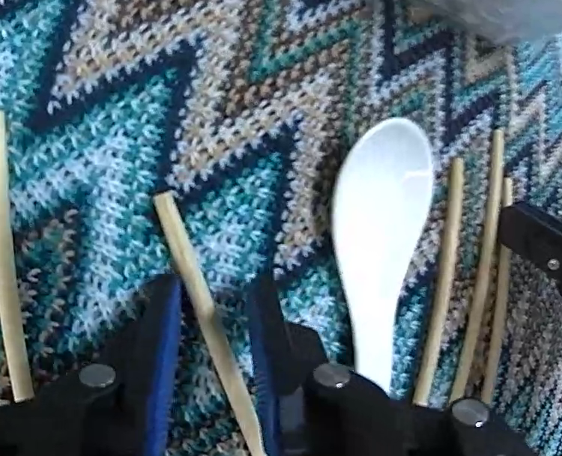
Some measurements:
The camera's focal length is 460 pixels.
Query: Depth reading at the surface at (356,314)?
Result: 15 cm
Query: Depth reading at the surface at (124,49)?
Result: 11 cm
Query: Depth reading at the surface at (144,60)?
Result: 12 cm
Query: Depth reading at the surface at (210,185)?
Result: 13 cm
